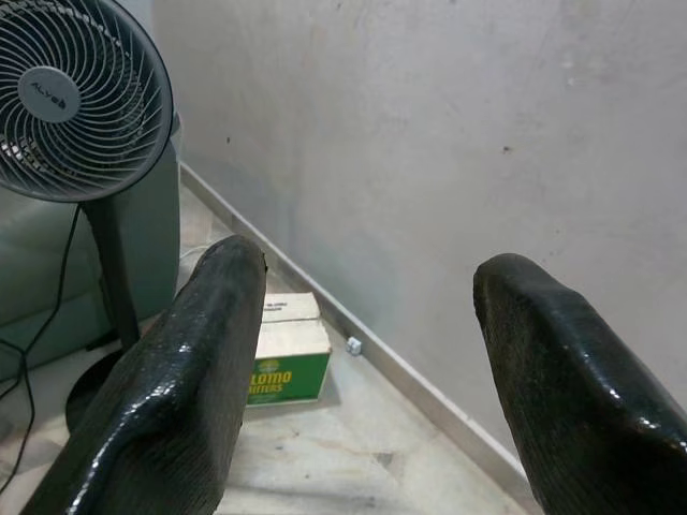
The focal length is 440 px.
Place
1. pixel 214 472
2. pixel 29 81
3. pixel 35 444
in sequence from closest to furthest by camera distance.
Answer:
pixel 214 472 → pixel 29 81 → pixel 35 444

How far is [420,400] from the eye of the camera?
3.371 ft

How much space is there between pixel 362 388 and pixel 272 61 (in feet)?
2.75

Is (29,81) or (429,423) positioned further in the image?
(429,423)

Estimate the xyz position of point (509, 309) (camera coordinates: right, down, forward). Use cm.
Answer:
(3.1, 1.1, 8.1)

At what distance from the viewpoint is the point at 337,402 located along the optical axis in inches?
40.28

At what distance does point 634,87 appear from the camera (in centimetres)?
56.9

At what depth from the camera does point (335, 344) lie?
116.4 centimetres

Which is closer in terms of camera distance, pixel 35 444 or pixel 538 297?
pixel 538 297

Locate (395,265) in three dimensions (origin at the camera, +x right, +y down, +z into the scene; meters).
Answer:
(0.117, 0.031, 0.976)

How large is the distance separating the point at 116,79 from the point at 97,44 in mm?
40

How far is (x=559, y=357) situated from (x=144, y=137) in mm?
579

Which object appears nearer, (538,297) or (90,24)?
(538,297)

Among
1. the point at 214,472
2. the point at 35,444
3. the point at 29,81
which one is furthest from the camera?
the point at 35,444

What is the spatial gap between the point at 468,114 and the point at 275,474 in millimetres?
780

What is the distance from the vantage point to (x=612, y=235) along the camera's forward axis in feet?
2.12

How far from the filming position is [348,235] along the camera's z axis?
1066 mm

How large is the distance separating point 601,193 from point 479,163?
20.1 cm

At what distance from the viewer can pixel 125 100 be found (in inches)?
20.72

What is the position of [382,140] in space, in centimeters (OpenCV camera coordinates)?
(8.1, -22.9, 89.5)

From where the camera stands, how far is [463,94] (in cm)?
74.7

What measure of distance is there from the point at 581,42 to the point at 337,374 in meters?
0.84

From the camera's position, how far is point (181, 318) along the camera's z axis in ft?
0.22
